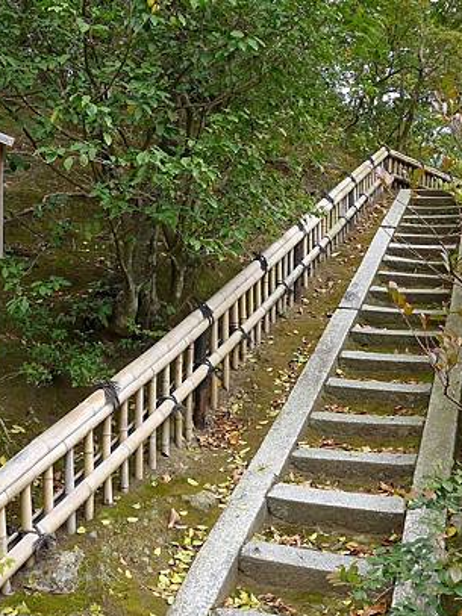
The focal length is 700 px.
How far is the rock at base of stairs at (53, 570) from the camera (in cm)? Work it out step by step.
Opposite edges: (24, 576), (79, 576)
Physical size: about 28.6 cm
Size in the image = 79 - 24 = 55 px
Depth = focal length * physical size / size in the image = 700 * 28.6 / 55 = 364.0 cm
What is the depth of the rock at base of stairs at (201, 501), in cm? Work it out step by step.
Opposite edges: (189, 505), (216, 495)
Physical size: about 18.7 cm
Size in the image = sqrt((216 - 189)^2 + (505 - 495)^2) = 29 px
Depth = focal length * physical size / size in the image = 700 * 18.7 / 29 = 451.4 cm
